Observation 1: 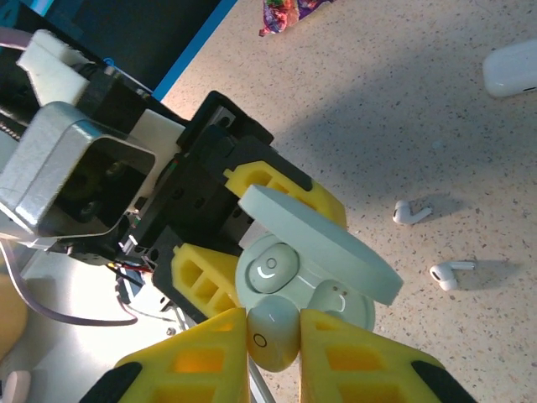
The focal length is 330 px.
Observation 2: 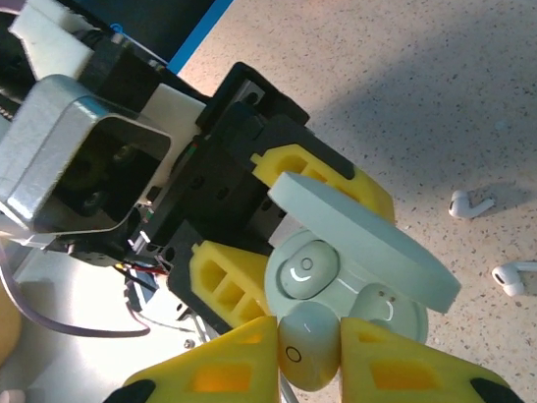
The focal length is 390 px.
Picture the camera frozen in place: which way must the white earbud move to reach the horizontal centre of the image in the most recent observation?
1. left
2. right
1.
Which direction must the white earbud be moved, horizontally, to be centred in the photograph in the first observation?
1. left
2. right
1.
